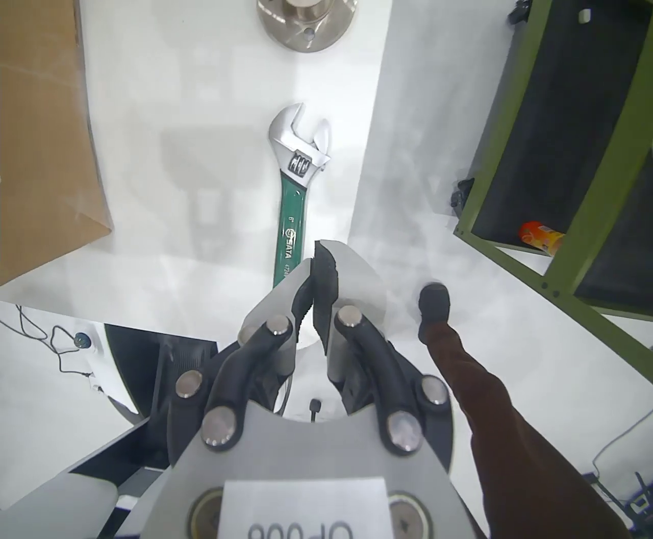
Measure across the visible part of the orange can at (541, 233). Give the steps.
True size ≈ 6.4 cm
Edge pixels: (534, 248), (545, 226)
Size in pixels = √((545 - 534)² + (248 - 226)²) = 25 px
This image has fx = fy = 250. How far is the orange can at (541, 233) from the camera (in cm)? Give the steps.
Distance = focal length · true size / size in pixels = 250 · 6.4 / 25 = 64.0 cm
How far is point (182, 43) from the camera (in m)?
0.14
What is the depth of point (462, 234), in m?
0.66
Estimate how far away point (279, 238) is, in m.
0.18
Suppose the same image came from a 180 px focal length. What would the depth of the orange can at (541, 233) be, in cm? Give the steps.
Distance = focal length · true size / size in pixels = 180 · 6.4 / 25 = 46.1 cm
